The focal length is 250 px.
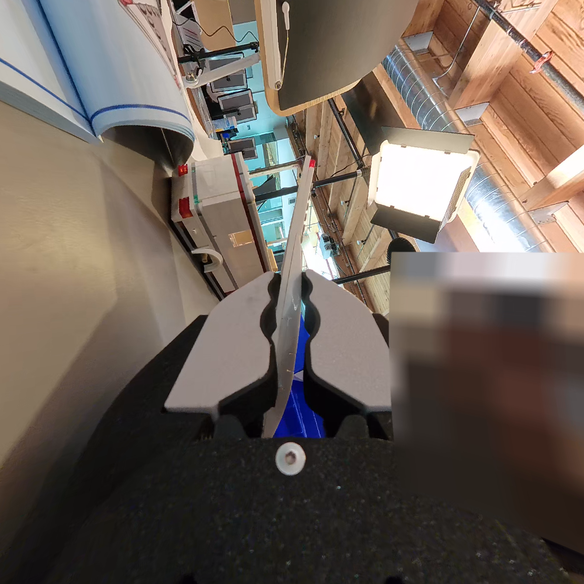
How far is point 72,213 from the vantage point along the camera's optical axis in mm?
91

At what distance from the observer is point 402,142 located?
0.701 m

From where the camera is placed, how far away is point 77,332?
80 mm

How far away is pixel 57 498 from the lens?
0.200 ft

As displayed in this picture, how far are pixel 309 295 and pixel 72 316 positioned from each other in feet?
0.273

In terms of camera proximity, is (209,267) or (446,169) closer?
(209,267)

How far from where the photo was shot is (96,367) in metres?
0.084

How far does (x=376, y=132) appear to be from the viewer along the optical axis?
292.5 centimetres

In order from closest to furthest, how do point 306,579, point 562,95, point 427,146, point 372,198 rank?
point 306,579, point 427,146, point 372,198, point 562,95

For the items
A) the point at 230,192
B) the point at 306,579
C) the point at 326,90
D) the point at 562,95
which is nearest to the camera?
the point at 306,579

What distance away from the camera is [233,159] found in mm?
211

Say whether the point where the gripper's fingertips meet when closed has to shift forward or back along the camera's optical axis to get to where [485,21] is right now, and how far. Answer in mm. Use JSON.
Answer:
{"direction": "forward", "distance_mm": 2109}

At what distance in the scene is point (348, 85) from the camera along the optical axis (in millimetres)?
511

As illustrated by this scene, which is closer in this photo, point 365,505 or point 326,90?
point 365,505

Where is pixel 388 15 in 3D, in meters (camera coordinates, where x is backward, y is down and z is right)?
(-0.464, -0.523, 0.183)

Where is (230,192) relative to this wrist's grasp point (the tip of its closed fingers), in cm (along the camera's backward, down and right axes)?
(-4.4, -6.7, -4.7)

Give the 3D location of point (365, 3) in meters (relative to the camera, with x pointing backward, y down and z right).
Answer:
(-0.413, -0.486, 0.124)

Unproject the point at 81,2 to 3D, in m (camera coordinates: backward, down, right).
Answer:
(-0.087, -0.102, -0.074)

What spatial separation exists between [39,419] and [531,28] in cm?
336.3

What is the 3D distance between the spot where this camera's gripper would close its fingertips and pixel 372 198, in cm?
84.4

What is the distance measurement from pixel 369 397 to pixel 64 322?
0.094 m

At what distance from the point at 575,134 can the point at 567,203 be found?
0.509 meters

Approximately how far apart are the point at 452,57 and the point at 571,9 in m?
1.094

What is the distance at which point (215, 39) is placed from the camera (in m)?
1.559

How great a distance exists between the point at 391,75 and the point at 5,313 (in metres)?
3.445

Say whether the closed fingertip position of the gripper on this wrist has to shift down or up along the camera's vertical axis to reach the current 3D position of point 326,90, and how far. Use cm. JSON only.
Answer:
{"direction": "up", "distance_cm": 39.4}

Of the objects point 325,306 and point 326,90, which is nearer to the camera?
point 325,306
